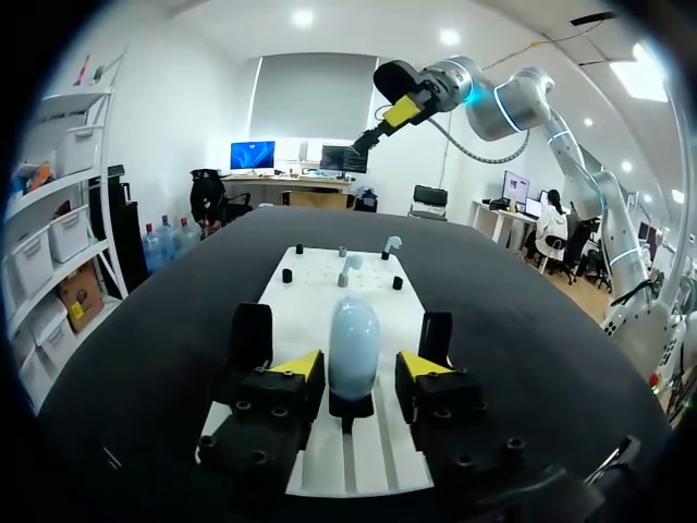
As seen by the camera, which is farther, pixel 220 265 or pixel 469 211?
pixel 469 211

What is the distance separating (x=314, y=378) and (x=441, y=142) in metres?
2.979

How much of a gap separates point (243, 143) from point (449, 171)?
2.530 m

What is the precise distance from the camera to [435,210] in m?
2.054

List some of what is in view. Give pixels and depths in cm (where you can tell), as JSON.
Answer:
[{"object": "white board", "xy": [379, 309]}, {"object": "light-blue earbud case", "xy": [354, 347], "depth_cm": 8.9}]

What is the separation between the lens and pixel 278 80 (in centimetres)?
205.5

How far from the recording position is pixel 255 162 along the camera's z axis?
2306mm

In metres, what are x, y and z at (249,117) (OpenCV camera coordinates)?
(-1.400, -1.900, 2.231)

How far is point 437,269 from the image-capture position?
331mm

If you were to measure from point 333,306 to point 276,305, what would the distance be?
54mm

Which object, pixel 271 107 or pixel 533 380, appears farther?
pixel 271 107

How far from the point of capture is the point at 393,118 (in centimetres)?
22.3

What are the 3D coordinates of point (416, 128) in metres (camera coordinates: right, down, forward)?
(0.684, -1.660, 2.345)

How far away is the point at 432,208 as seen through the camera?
204.3cm

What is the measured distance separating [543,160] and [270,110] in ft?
12.671

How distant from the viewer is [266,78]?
79.94 inches

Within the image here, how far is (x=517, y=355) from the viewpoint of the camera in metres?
0.166

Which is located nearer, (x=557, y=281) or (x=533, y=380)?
(x=533, y=380)
